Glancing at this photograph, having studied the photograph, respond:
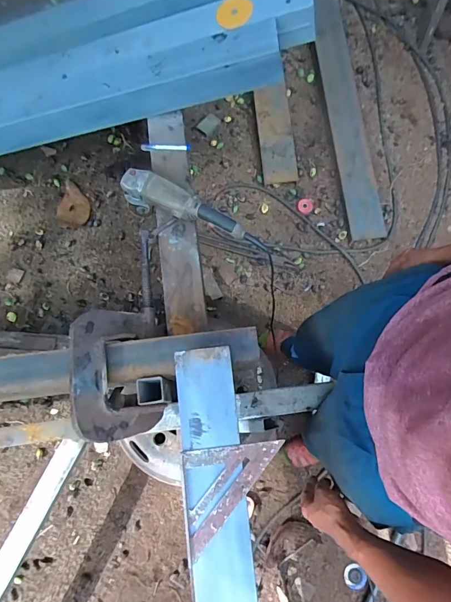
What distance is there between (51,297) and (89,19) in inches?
34.72

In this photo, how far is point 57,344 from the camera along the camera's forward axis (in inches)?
53.82

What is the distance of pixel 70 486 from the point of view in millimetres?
1297

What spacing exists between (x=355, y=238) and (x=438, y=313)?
1.188 metres

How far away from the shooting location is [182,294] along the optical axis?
973 mm

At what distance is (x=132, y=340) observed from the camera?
2.629ft

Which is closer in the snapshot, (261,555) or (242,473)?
(242,473)

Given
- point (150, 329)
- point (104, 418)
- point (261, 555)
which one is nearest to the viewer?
point (104, 418)

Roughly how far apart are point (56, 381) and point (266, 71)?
85.6cm

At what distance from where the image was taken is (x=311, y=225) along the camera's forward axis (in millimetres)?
1511

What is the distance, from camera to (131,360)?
0.784m

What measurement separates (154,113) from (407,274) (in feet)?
2.804

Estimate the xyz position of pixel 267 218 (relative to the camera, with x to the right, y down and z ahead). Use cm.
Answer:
(16.6, -32.1, 153.8)

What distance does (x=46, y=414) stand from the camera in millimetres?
1370

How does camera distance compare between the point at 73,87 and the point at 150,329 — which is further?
the point at 73,87

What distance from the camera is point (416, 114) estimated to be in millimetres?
1632

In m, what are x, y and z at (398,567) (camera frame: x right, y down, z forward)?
(0.196, 0.303, 0.426)

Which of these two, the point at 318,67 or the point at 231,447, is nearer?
the point at 231,447

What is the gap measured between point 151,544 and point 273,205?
4.193 ft

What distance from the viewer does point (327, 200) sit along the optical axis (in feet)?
5.070

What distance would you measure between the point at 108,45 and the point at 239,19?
36.3 centimetres

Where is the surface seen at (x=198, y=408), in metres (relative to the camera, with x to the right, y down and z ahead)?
(-0.047, 0.188, 0.679)

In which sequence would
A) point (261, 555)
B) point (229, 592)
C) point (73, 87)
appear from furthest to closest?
point (261, 555) > point (73, 87) > point (229, 592)
